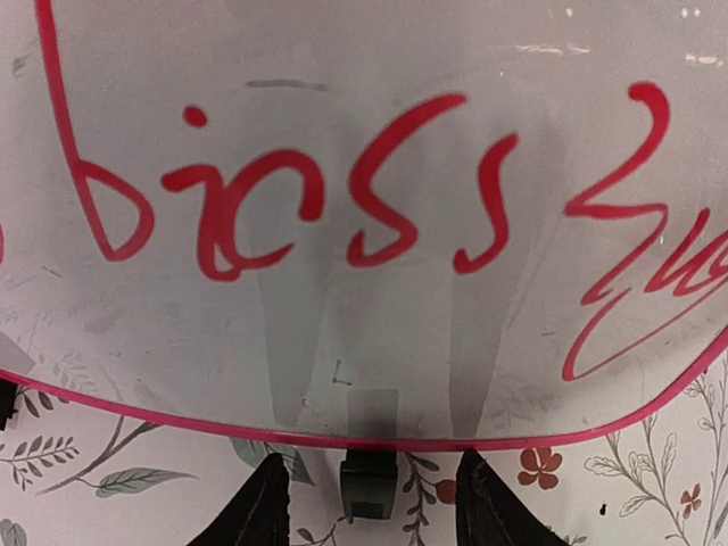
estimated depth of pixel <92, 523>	9.3 cm
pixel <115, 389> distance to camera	8.3 cm
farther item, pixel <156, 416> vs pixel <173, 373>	pixel <156, 416>
